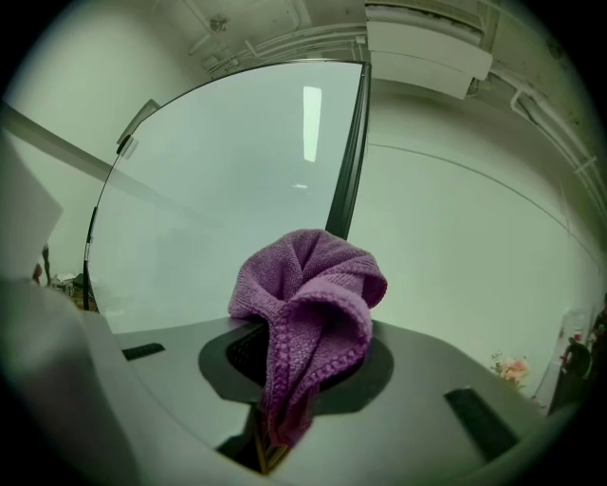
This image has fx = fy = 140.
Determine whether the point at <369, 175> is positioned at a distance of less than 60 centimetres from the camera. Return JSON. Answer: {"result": false}
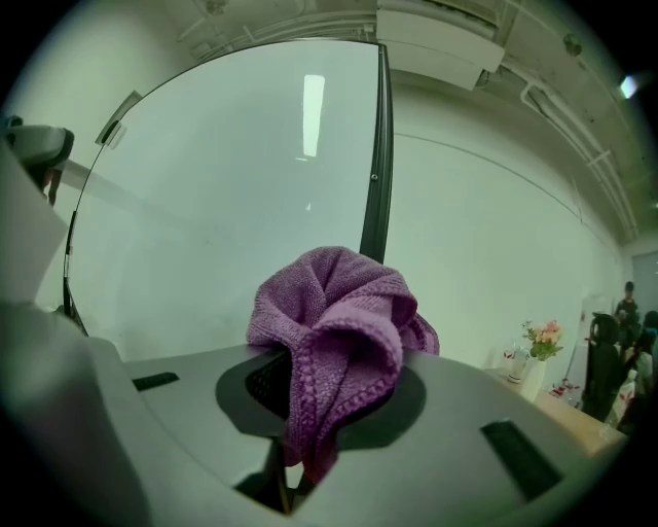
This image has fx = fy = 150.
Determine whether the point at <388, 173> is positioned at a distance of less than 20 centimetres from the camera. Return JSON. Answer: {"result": true}
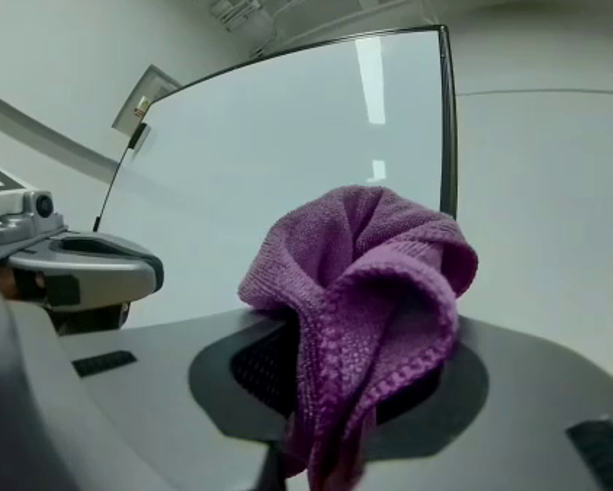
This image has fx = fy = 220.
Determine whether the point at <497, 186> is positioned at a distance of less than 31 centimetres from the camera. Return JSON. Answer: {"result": false}
